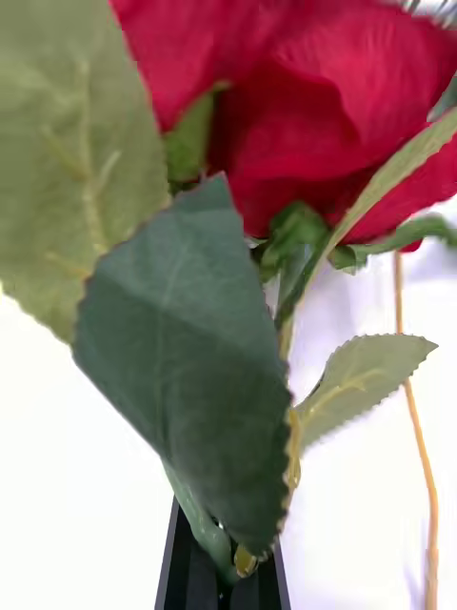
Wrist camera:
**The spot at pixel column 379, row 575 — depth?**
14.7 centimeters

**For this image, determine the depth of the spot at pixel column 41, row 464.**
13.1 centimeters

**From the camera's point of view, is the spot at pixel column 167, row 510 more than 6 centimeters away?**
yep

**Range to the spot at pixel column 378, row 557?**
14.8 centimeters

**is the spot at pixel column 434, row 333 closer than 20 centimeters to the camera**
yep

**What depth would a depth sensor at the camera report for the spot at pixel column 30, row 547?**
12.5 centimeters

